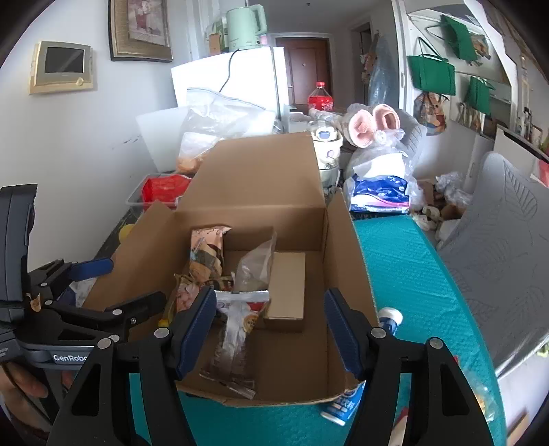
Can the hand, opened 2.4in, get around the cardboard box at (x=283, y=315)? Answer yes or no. yes
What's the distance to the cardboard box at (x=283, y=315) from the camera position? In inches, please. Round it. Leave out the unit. 8
